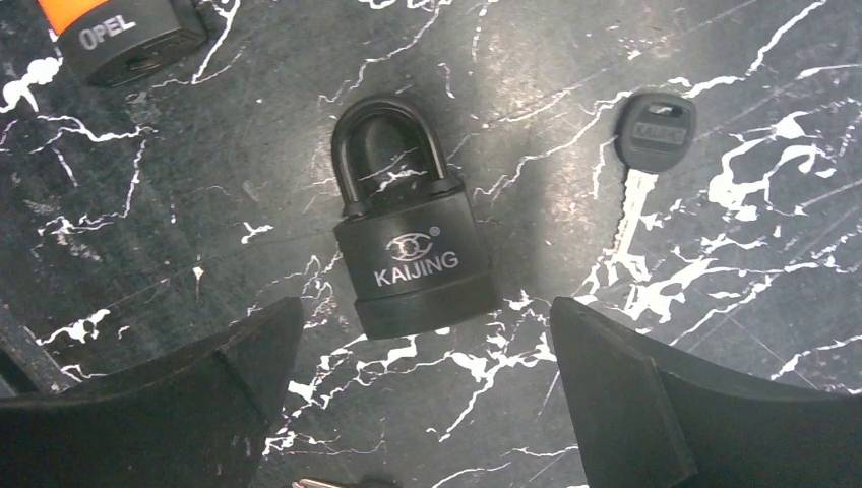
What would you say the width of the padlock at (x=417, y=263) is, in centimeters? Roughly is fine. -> It's about 5cm across.
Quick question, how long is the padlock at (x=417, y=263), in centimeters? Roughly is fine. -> Estimated 9cm.
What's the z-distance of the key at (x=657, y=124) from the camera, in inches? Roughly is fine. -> Maybe 6in.
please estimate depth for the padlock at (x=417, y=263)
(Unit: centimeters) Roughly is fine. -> 16cm from the camera.
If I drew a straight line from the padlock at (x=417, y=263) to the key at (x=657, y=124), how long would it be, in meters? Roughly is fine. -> Estimated: 0.10m.
